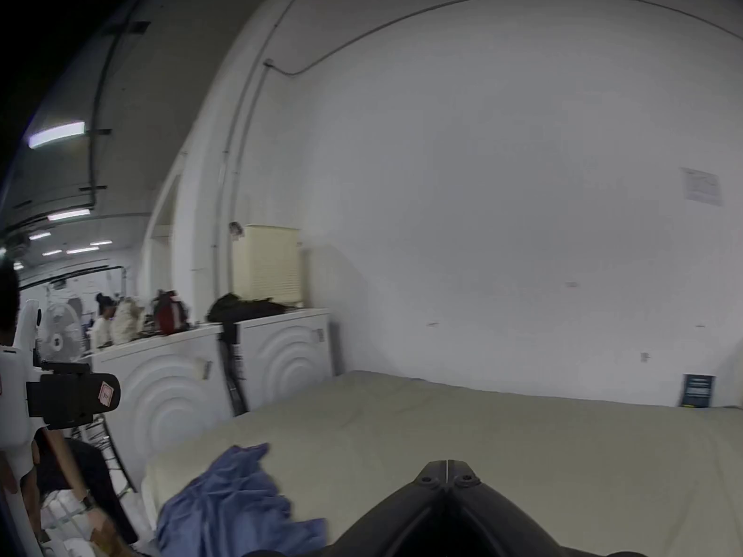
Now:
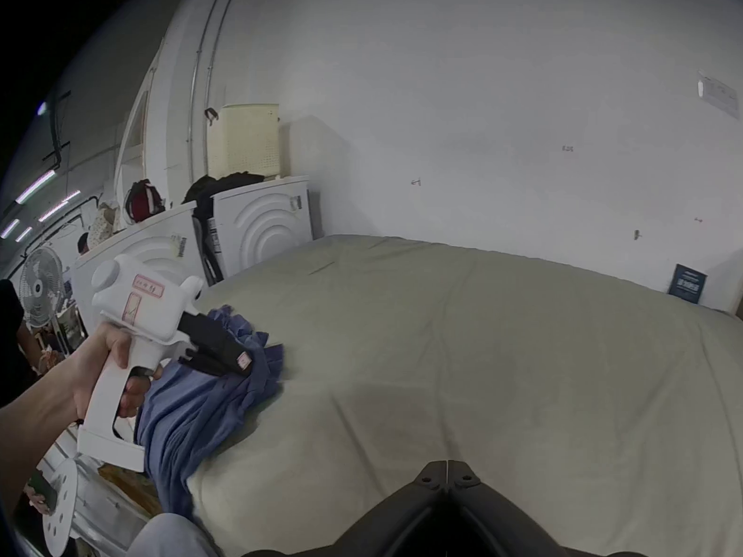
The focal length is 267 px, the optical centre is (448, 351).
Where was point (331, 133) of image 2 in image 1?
[351, 267]
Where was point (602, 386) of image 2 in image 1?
[620, 545]
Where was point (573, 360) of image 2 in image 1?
[594, 524]
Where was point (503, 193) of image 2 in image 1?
[516, 335]
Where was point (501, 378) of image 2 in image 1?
hidden
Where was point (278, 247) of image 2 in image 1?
[300, 380]
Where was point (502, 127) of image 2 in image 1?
[511, 269]
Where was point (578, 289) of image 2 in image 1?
[594, 434]
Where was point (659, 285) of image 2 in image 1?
[669, 400]
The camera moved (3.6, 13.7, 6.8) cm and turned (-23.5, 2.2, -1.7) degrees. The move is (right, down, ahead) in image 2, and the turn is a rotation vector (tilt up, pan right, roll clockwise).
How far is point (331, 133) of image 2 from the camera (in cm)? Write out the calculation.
Match in image 1: (351, 267)
Lens distortion: too large to triangulate
Depth by eye ≈ 102.6 cm
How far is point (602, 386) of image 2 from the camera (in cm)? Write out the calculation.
Match in image 1: (620, 545)
Lens distortion: too large to triangulate
Depth by eye ≈ 37.8 cm
